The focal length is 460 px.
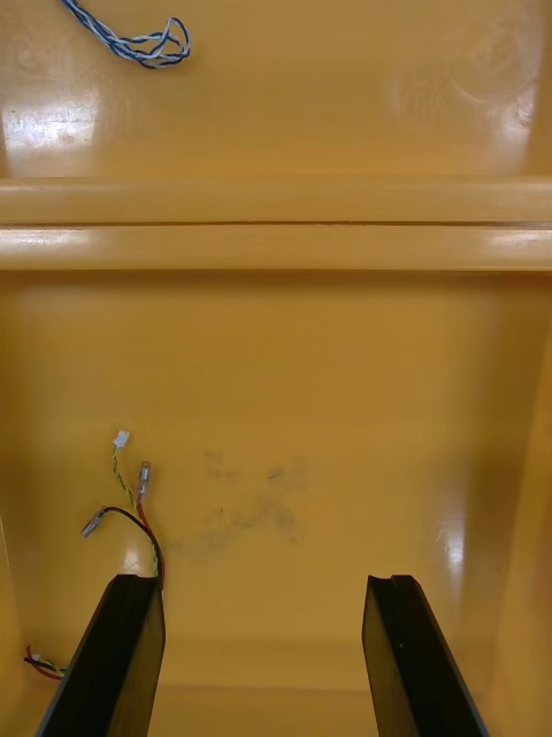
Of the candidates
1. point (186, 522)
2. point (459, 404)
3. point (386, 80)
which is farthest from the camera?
point (186, 522)

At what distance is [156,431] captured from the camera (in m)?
0.25

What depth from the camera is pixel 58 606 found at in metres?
0.28

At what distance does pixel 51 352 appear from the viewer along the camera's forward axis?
238mm

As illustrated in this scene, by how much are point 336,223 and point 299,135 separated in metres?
0.08

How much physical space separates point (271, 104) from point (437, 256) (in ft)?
0.36

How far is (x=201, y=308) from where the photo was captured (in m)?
0.23

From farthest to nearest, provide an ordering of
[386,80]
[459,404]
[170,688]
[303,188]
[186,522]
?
[170,688]
[186,522]
[459,404]
[386,80]
[303,188]

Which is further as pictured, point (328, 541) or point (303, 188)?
point (328, 541)

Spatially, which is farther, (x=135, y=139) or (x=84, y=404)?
(x=84, y=404)

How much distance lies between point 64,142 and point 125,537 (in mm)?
213

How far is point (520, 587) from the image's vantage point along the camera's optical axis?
0.26 meters

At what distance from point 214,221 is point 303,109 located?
0.09 m

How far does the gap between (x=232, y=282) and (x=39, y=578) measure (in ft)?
0.71

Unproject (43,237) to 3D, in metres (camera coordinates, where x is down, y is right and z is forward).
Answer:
(-0.046, -0.079, 0.160)

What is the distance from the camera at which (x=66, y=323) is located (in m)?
0.23

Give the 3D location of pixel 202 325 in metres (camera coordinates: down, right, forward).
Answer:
(-0.022, -0.032, 0.233)

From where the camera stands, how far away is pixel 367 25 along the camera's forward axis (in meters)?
0.20

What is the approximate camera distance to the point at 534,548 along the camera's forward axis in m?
0.24

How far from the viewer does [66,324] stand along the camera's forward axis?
0.23 m

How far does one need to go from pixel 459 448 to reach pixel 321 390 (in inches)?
3.27

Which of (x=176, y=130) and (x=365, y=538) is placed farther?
(x=365, y=538)

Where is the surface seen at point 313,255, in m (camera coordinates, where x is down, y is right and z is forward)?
(-0.040, 0.017, 0.159)
